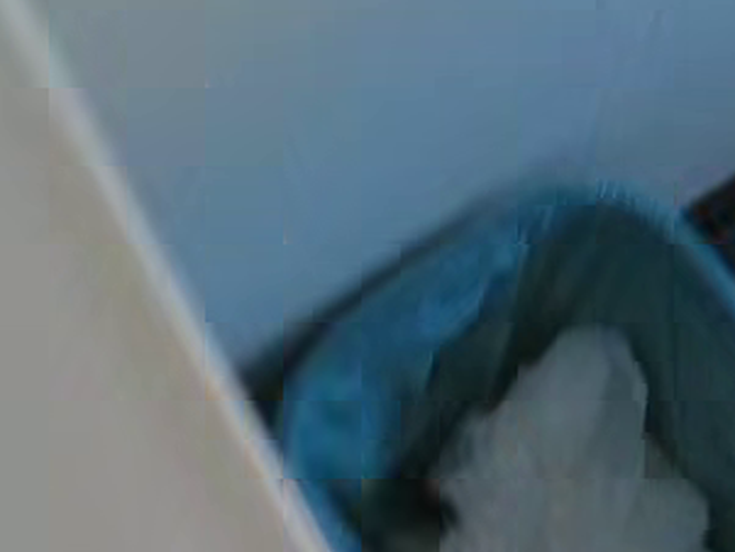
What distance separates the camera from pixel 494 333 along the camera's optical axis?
33.77 inches

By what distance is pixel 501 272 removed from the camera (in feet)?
2.648

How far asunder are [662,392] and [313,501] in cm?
24.2

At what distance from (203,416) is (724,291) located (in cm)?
51.5

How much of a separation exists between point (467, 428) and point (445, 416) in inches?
0.73

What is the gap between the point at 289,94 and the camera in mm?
590

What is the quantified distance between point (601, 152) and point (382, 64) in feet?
0.912

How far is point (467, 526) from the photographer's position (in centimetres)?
90.9

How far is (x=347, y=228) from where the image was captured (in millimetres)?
725

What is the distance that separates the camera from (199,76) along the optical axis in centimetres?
53.9

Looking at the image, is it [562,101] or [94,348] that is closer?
[94,348]

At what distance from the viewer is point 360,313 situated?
78.1cm

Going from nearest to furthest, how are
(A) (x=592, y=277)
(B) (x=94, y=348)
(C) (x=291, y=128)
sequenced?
(B) (x=94, y=348), (C) (x=291, y=128), (A) (x=592, y=277)

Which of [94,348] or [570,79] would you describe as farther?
[570,79]

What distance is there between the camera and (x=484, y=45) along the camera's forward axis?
25.85 inches

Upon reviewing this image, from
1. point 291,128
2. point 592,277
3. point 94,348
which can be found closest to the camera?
point 94,348

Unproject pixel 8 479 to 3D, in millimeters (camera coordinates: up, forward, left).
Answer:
(-43, 308, 76)

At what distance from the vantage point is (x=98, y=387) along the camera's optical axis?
1.027 ft

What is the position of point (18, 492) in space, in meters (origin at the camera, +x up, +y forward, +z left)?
(-0.045, 0.307, 0.073)

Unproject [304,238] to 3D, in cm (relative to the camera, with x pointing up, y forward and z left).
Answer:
(1.8, 70.6, 3.1)

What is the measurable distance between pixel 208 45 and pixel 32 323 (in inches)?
8.96

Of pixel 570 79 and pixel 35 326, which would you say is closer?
pixel 35 326

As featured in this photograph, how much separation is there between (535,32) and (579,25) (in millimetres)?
32
